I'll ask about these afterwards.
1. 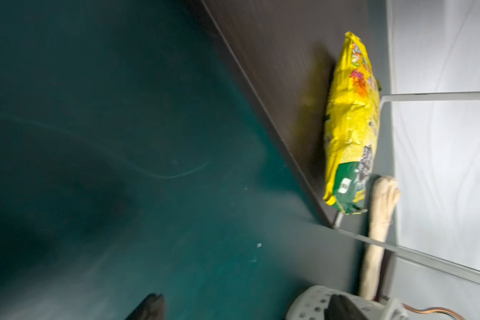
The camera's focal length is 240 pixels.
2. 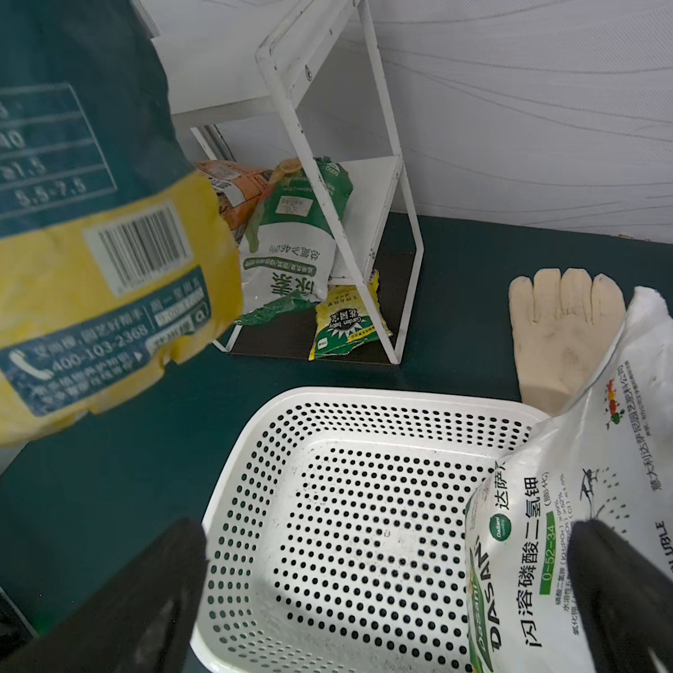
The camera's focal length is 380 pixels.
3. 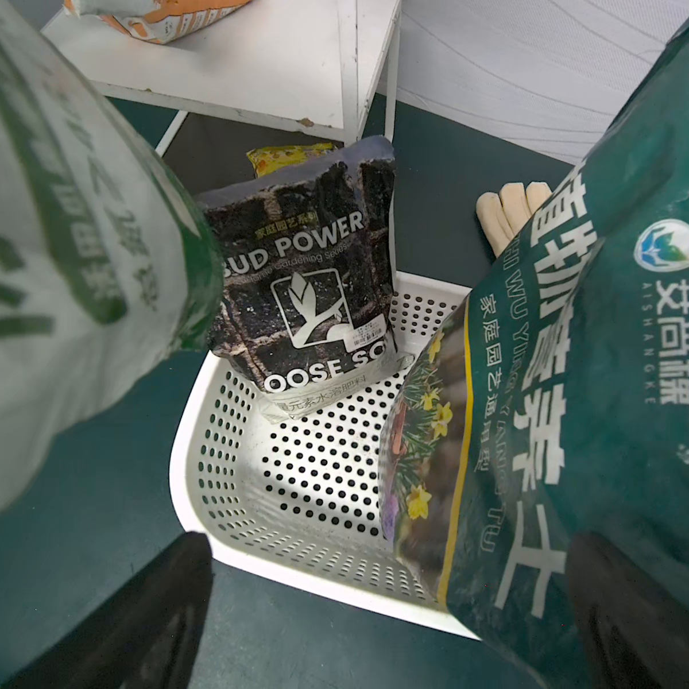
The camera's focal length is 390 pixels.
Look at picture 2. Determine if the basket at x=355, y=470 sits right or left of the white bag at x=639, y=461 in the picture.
left
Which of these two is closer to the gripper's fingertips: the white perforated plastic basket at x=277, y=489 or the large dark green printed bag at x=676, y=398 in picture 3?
the large dark green printed bag
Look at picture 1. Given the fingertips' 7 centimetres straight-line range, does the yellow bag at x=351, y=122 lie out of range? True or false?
true
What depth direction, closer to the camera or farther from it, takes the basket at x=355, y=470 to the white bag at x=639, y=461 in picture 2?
closer
